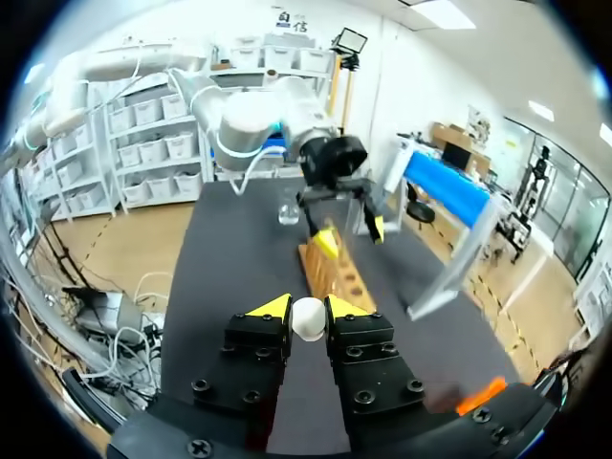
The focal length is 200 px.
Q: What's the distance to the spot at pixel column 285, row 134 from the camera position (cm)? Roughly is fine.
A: 35
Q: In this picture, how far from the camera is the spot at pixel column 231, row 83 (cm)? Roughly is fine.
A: 166
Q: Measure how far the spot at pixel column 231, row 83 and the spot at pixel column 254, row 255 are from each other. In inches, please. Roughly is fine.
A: 82
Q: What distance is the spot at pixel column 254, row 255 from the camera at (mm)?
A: 458
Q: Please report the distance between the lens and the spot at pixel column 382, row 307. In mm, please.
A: 369
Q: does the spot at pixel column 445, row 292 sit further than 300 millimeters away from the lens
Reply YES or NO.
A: YES.
